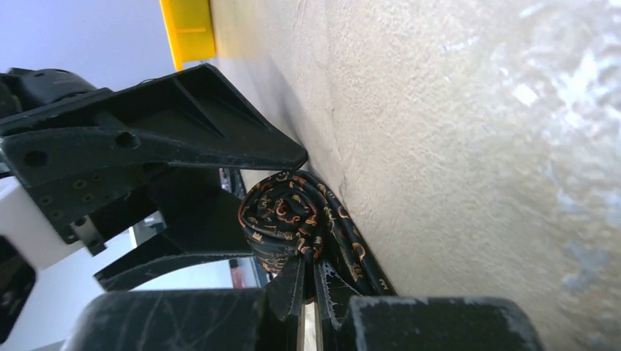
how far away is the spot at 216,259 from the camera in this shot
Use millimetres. It's roughly 202 millimetres from the lens.
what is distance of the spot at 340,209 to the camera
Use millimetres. Roughly 130 millimetres from the viewpoint.
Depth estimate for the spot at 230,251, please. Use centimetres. Close to 19.8 centimetres.
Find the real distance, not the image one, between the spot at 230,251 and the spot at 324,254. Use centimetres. Straight line: 8.7 centimetres.
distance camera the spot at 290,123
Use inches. Roughly 7.1 inches.
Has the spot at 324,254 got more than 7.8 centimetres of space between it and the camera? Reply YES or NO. YES
